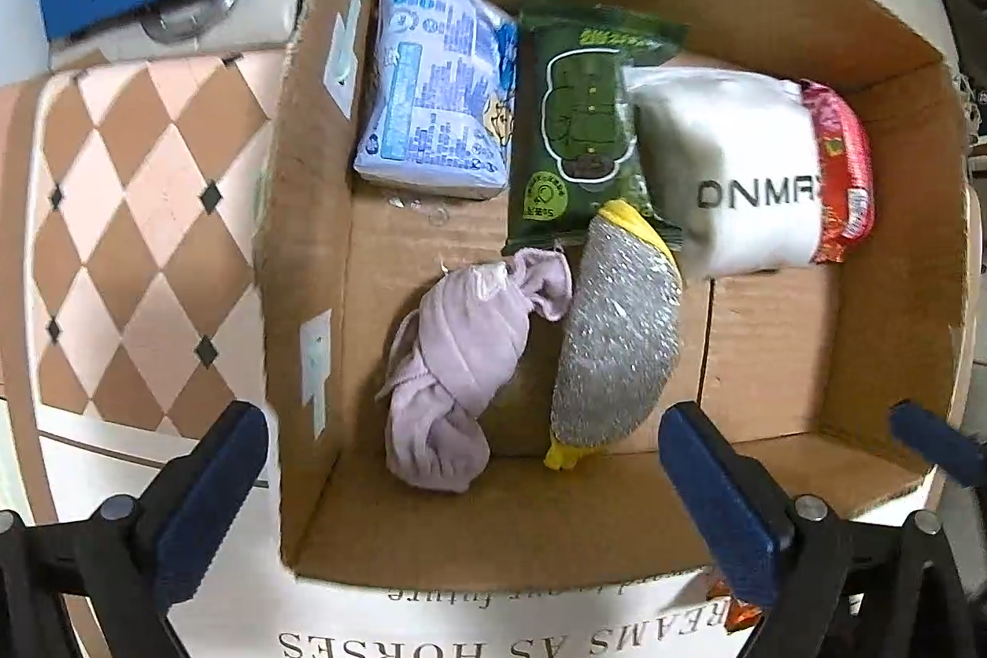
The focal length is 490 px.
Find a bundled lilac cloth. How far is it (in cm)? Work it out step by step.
Location: (457, 359)
Edge pixels: (400, 479), (515, 254)
Apparent size = sqrt((515 - 400)^2 + (479 - 254)^2) = 253 px
Physical size ≈ 10.4 cm
Distance from the camera = focal length * physical size / apparent size = 490 * 10.4 / 253 = 20.1 cm
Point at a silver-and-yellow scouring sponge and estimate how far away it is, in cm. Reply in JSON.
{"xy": [615, 335], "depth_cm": 19.5}
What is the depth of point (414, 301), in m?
0.227
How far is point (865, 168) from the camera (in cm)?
20.7
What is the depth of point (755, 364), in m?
0.247
